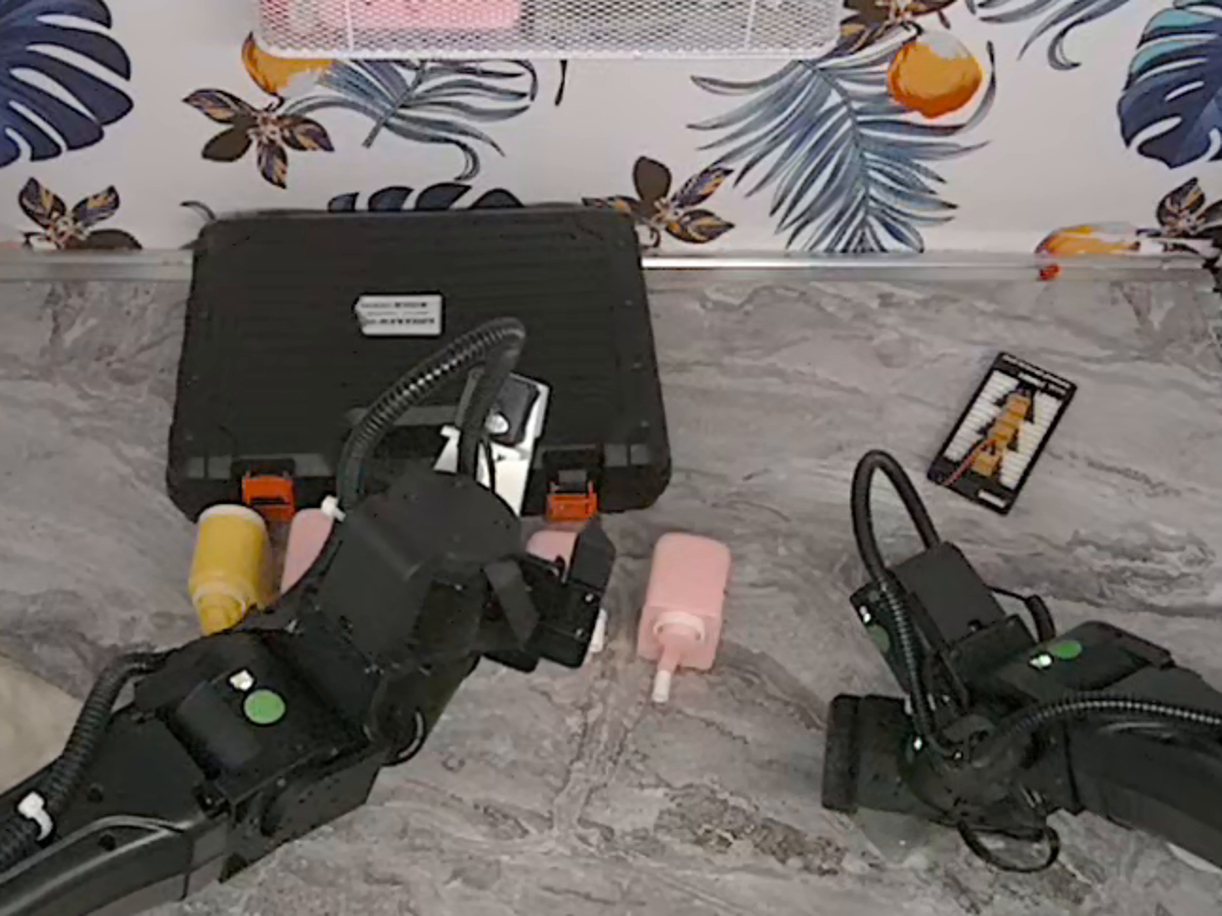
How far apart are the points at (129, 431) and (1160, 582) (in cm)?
79.7
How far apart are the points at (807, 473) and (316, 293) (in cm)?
41.4
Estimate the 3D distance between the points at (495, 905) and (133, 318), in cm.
59.2
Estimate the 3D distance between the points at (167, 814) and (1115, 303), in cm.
99.9
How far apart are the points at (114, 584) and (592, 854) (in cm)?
40.4
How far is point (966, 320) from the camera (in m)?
1.208
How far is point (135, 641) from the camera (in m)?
1.008
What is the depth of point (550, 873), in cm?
90.4
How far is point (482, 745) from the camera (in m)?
0.959
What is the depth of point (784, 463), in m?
1.116
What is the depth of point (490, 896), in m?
0.893
